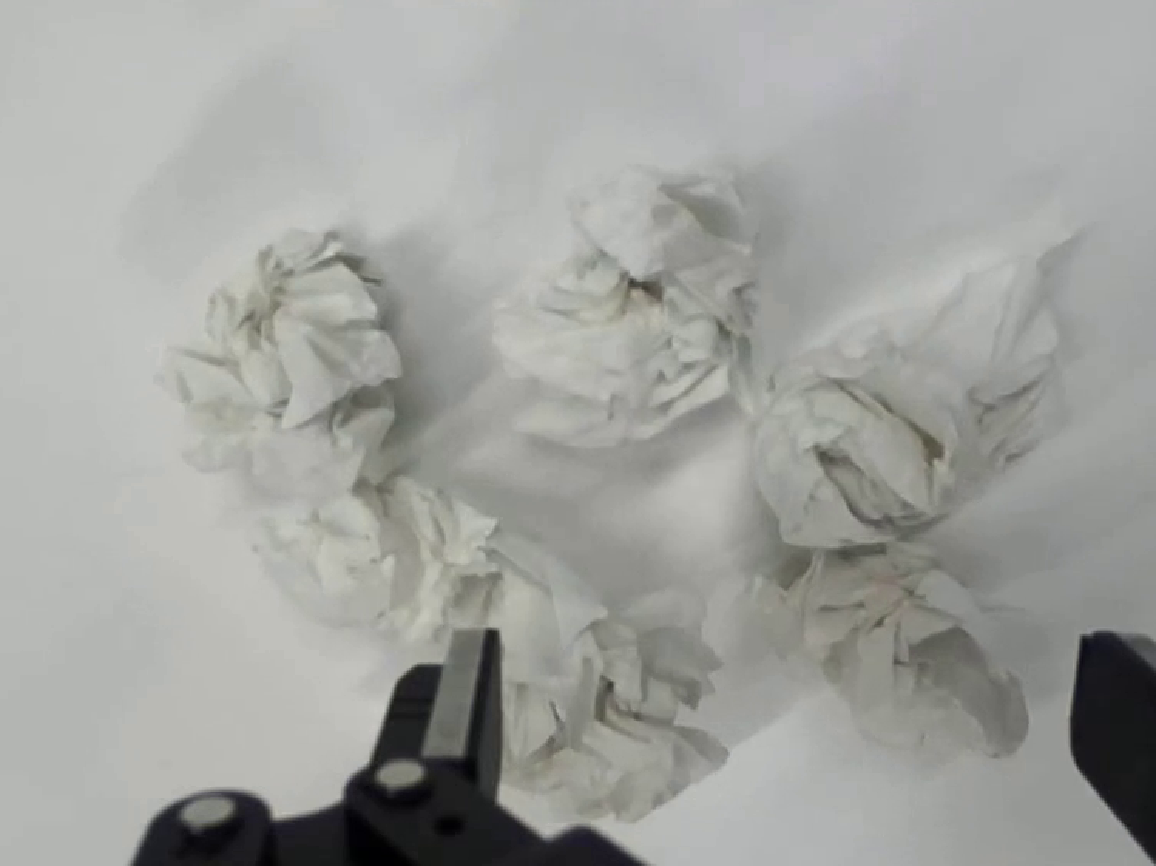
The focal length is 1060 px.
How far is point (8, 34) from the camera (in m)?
0.183
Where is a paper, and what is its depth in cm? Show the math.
Position in the image: (622, 332)
Opposite edges: (500, 307), (753, 307)
Size in the image = 753 - 500 = 253 px
Physical size ≈ 4.6 cm
Distance from the camera = focal length * physical size / size in the image = 1060 * 4.6 / 253 = 19.3 cm
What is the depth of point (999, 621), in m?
0.267
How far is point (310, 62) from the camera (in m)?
0.190
